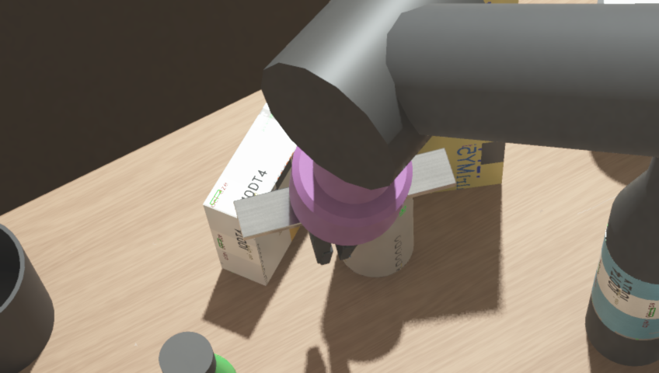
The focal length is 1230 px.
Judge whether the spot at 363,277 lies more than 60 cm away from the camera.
Yes.
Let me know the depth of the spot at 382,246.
Roughly 81.7 cm.
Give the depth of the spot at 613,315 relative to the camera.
Roughly 76.4 cm.
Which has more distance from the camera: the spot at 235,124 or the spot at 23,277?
The spot at 235,124.
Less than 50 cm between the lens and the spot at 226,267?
No.
